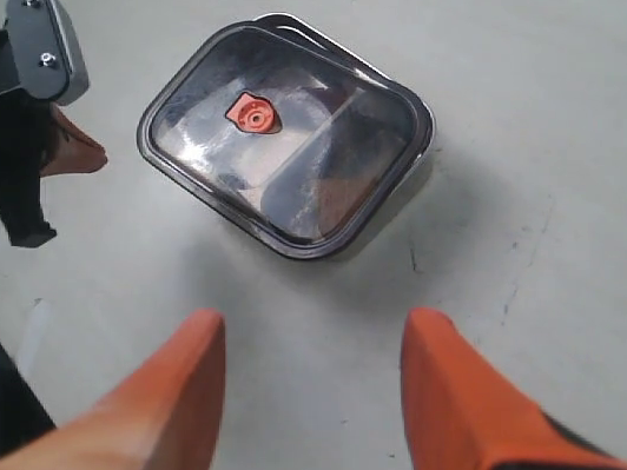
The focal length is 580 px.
> How far is the spot at (266, 190) from where the picture was taken? [inches]
Maybe 17.2 inches.
> Estimate how far from the lens the spot at (442, 53) is. [inches]
Roughly 20.2 inches.
> What distance is the spot at (101, 284) from the camera at? [inches]
The camera is 21.1 inches from the spot at (101, 284).
> What's the range from the camera to the spot at (469, 138)? [inches]
Its depth is about 18.7 inches.
> How much distance lies between the spot at (117, 377) and the spot at (469, 138), point to point? [inches]
approx 13.9 inches
> Give me the depth of the spot at (117, 377). [inches]
Roughly 19.5 inches from the viewpoint.
